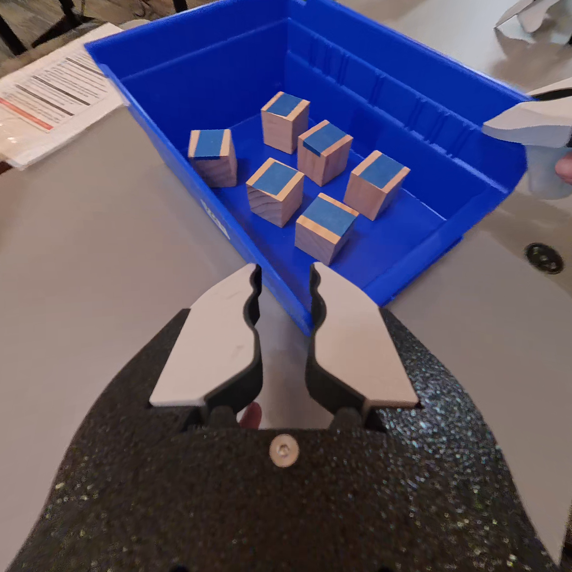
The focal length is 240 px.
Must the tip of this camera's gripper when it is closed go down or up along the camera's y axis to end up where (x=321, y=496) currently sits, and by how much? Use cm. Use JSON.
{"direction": "down", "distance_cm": 4.8}

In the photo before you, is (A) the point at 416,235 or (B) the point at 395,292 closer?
(B) the point at 395,292

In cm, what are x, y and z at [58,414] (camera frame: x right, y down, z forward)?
(-16.7, 9.4, 17.6)

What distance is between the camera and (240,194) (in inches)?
10.17

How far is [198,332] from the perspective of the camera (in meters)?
0.08

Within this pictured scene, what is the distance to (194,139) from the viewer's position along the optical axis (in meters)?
0.23

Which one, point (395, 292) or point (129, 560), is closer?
point (129, 560)

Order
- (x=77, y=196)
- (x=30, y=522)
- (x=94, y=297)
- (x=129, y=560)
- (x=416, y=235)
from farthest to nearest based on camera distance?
(x=77, y=196)
(x=416, y=235)
(x=94, y=297)
(x=30, y=522)
(x=129, y=560)

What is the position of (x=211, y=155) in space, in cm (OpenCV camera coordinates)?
(-7.0, -12.3, 22.6)

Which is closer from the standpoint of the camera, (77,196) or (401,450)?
(401,450)

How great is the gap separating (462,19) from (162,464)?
0.83 metres

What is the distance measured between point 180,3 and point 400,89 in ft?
7.59

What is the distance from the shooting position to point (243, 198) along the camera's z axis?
256mm

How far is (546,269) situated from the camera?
0.23 m

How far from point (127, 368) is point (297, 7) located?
353 mm

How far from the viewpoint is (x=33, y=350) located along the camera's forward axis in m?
0.19

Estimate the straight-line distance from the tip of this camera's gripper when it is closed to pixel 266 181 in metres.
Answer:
0.11

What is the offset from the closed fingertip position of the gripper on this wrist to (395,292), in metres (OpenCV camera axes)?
(0.072, 0.015, 0.014)

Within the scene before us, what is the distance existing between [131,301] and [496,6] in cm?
90.9

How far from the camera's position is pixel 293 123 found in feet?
0.83

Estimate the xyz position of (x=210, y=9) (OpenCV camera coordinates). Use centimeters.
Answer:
(-6.7, -24.8, 21.5)

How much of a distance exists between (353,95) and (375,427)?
0.996 feet

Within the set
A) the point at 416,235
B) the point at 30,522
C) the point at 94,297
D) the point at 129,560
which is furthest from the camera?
the point at 416,235

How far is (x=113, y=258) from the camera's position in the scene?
0.23m

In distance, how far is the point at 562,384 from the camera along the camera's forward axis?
188 millimetres

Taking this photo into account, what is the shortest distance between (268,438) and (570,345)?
0.932 feet

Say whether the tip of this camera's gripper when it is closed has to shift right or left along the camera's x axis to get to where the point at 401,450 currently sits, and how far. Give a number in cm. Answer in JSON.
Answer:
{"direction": "right", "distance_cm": 2.4}
